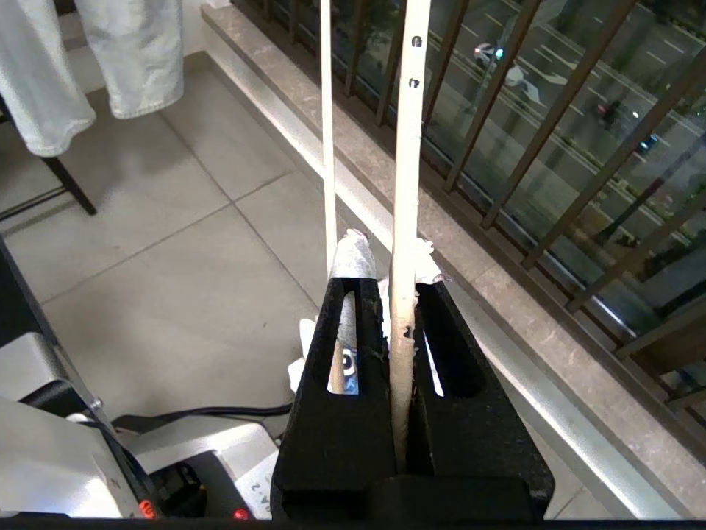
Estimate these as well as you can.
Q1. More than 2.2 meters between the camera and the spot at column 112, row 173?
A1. no

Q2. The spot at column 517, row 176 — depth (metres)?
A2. 0.943 meters, roughly.

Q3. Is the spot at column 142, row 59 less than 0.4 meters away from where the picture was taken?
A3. no

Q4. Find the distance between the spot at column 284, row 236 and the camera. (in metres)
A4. About 1.397 meters.

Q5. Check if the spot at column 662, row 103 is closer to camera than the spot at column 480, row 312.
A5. yes

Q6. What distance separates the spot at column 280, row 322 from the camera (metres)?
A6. Somewhere near 1.275 meters.

